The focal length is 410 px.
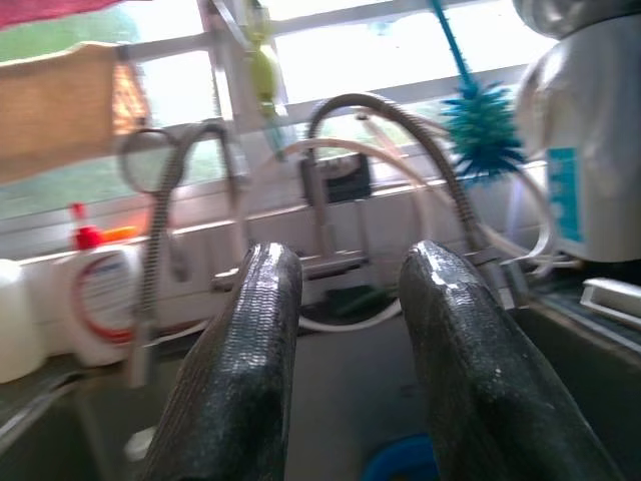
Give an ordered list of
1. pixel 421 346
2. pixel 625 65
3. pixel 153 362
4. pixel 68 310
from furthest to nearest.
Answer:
pixel 68 310 > pixel 625 65 > pixel 153 362 > pixel 421 346

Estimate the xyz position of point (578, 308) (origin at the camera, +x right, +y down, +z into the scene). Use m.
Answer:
(0.239, 0.068, 0.368)

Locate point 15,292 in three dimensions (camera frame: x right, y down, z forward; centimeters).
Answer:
(-36.4, 6.8, 46.4)

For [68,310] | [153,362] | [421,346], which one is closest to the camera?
[421,346]

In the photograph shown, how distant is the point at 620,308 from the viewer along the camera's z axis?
0.338 m

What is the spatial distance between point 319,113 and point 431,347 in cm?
38.0

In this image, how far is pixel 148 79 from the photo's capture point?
0.491 meters

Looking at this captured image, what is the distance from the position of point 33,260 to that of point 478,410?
59.7 centimetres

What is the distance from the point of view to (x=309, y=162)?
453mm

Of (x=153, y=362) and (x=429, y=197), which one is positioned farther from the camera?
(x=429, y=197)

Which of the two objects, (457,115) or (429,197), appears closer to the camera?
(457,115)

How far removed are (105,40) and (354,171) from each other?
1.211 feet

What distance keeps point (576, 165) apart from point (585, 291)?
0.123 metres

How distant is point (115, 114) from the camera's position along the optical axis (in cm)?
47.2

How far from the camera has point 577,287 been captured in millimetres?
402

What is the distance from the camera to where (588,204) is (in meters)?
0.384

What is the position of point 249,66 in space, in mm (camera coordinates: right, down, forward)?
(-78, -178, 418)

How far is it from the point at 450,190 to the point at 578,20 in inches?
9.00

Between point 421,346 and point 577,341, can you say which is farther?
point 577,341

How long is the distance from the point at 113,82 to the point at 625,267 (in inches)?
23.51

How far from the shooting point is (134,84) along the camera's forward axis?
0.478m

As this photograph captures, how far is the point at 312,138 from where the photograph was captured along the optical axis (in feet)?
1.440

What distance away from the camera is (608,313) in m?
0.337
